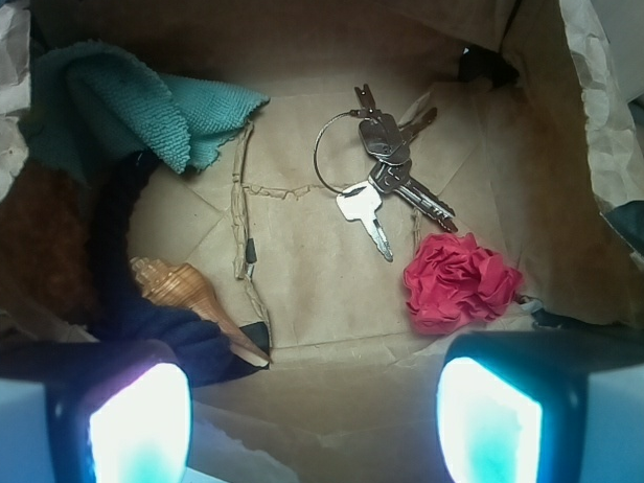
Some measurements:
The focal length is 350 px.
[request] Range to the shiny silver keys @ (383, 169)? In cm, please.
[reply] 21.2
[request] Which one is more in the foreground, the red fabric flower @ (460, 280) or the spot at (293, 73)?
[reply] red fabric flower @ (460, 280)
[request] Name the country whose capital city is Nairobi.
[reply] Kenya
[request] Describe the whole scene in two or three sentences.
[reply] The camera looks down into what seems to be a worn brown paper bag or box with creased, torn edges. Inside are a bunch of keys on a ring, a crumpled pinkish-red object, a teal cloth, a spiral seashell and some dark blue material. Two gripper fingers with brightly glowing surfaces show at the bottom of the view.
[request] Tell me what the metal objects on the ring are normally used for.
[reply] Opening locks
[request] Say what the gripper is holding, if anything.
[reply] Nothing
